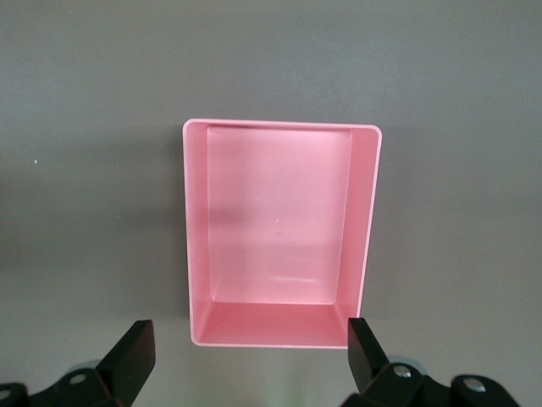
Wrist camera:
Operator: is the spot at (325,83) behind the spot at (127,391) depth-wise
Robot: yep
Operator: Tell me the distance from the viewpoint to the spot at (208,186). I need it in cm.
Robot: 51.3 centimetres
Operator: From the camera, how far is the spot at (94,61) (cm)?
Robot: 46.2 centimetres
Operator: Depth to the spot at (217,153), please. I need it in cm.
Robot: 49.9 centimetres
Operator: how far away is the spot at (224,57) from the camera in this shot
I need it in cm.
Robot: 46.2 centimetres
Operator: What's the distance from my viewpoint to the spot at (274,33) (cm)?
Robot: 45.4 centimetres
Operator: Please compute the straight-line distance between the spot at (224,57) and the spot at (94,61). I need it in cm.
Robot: 18.6 centimetres
